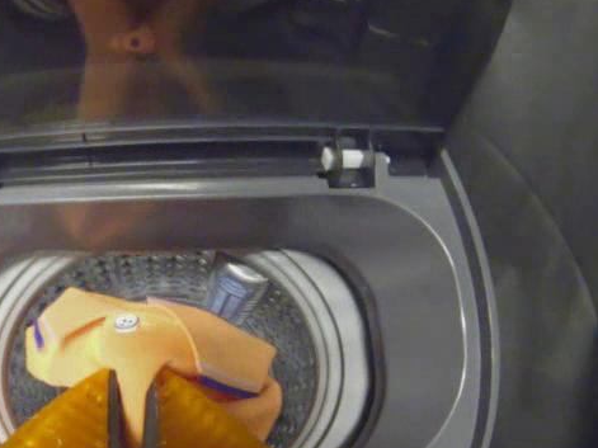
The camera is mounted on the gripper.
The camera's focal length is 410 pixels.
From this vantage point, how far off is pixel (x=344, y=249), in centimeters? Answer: 26.6
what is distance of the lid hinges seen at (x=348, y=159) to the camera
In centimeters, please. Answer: 22.4
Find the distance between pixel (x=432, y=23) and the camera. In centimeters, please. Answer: 17.3
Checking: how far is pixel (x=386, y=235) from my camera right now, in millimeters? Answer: 242
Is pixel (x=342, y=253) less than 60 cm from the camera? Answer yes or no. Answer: yes
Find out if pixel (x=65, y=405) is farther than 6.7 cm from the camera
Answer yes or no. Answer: yes
